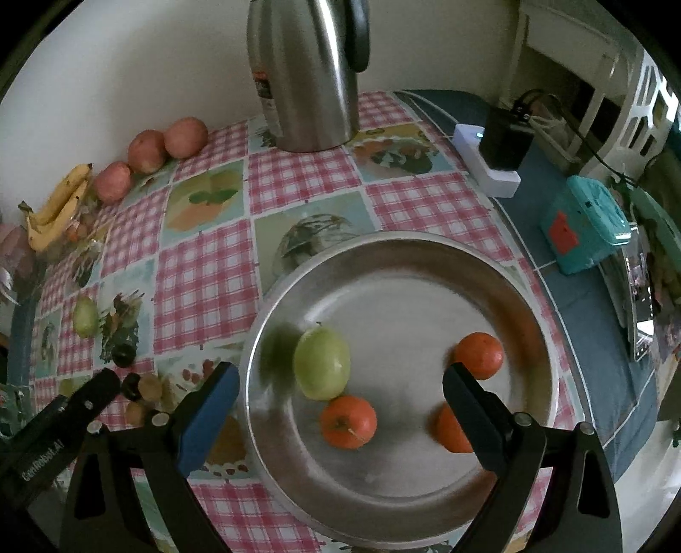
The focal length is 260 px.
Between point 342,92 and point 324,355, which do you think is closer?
point 324,355

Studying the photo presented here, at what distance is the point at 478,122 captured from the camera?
32.1 cm

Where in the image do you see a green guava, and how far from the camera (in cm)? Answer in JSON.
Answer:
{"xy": [321, 365], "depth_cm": 16.1}

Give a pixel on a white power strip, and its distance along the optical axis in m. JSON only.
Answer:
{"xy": [485, 166], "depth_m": 0.236}

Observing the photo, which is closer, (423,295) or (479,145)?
(423,295)

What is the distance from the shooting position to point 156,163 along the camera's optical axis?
0.32m

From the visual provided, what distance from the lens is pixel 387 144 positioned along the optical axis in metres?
0.29

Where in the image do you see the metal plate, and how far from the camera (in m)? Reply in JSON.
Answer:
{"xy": [383, 242], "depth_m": 0.197}

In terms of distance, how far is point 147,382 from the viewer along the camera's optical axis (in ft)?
0.58

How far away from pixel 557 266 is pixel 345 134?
0.987 ft

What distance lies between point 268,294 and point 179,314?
9.6cm

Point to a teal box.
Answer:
(583,221)

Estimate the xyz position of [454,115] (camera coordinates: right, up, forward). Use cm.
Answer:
(18.9, 29.0, 32.6)

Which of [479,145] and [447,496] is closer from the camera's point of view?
[447,496]

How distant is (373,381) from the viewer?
186 millimetres

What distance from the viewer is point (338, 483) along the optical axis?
0.15 m

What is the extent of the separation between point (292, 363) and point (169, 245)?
20.7 cm

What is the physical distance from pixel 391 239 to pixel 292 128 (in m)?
0.20

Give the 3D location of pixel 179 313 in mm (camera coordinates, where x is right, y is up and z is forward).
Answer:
(-155, -21, 220)

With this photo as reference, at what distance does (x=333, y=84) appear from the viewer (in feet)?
0.73

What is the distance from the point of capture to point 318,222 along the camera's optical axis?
0.814 ft
